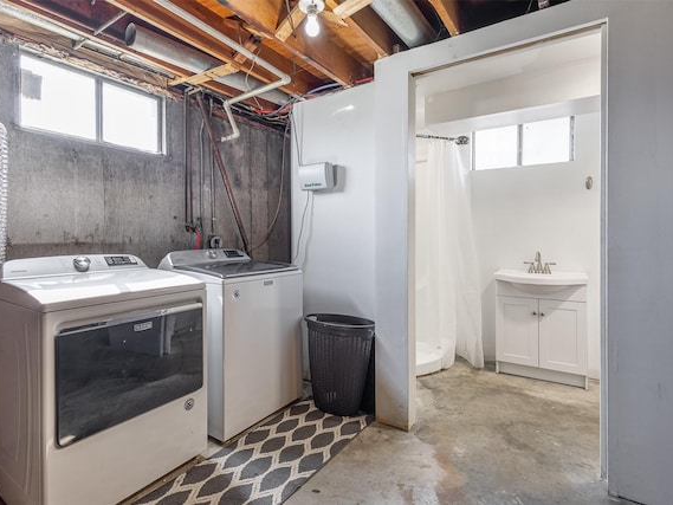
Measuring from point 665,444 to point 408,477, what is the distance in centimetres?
113

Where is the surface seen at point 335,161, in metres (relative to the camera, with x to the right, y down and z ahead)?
(-0.01, -0.71, 2.75)

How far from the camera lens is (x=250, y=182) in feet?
10.5

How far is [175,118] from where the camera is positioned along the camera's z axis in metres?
2.64

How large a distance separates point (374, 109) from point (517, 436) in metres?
2.30

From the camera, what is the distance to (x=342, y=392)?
92.8 inches

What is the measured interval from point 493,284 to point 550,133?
1495 mm

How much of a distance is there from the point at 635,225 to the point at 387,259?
1.23m

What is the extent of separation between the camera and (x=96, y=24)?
1964 millimetres

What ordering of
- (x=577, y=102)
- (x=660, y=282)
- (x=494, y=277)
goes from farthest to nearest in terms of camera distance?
(x=494, y=277) → (x=577, y=102) → (x=660, y=282)

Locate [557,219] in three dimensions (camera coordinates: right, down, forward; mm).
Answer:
(1984, -297, 3176)

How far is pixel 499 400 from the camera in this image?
103 inches

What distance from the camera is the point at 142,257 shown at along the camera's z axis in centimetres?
245

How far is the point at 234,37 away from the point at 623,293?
252cm

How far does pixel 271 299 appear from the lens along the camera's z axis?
2.35 meters

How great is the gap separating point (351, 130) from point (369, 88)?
1.05ft

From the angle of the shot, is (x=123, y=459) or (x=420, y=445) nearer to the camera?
(x=123, y=459)

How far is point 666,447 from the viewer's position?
154 centimetres

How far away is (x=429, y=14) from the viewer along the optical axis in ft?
7.25

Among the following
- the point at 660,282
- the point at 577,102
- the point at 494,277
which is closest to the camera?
the point at 660,282

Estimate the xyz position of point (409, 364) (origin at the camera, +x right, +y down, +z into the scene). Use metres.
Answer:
(0.46, 0.70, 2.22)

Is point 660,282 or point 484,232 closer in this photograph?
point 660,282

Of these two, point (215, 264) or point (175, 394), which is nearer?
point (175, 394)
